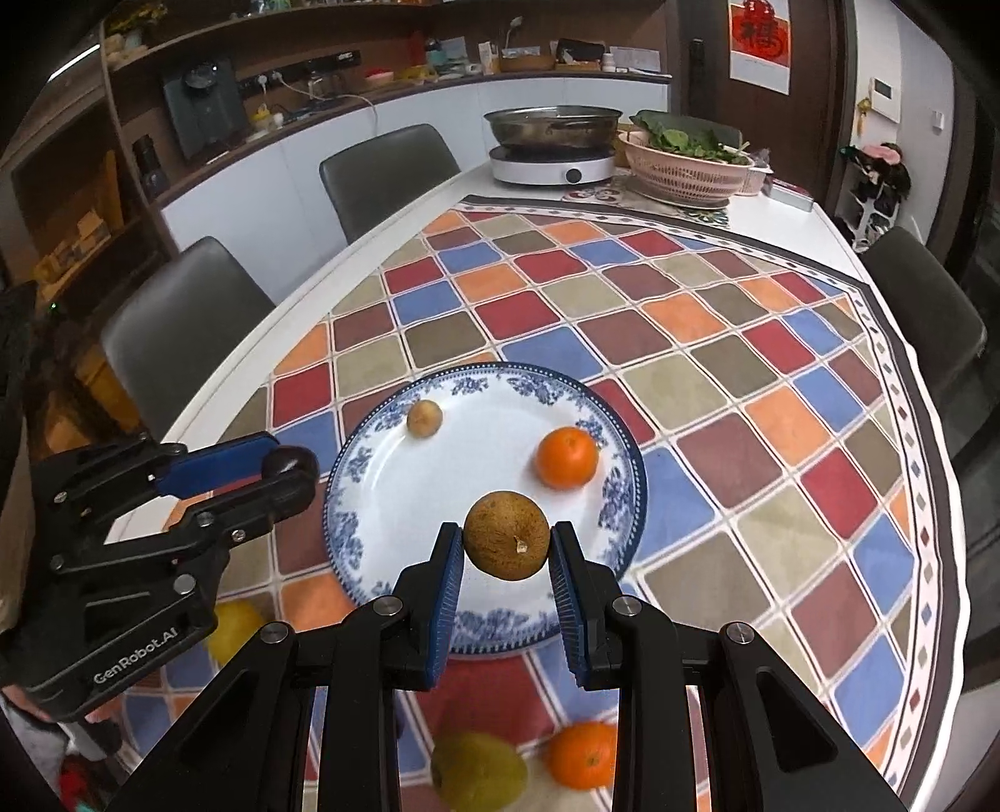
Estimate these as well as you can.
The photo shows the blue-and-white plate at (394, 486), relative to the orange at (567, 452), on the left.
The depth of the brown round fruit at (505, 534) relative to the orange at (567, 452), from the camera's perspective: closer.
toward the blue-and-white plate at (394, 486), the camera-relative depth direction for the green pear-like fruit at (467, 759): farther
